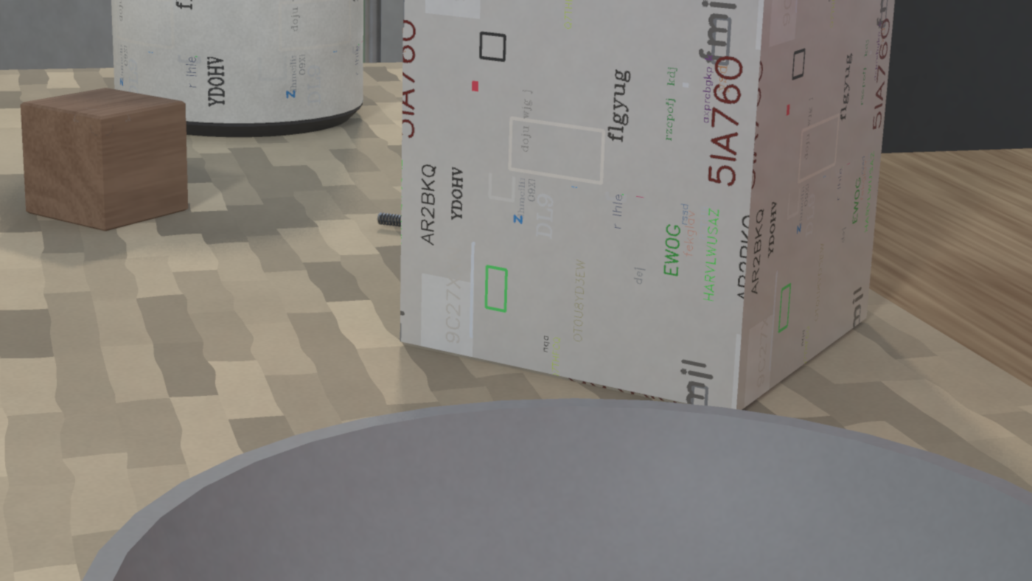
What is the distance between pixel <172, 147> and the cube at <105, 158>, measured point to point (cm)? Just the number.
2.1
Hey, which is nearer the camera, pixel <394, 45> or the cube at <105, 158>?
cube at <105, 158>
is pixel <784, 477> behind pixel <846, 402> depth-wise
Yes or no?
no
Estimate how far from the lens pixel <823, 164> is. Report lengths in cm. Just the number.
31.6
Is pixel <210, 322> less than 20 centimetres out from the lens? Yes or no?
no
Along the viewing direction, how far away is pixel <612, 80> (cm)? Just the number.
29.6
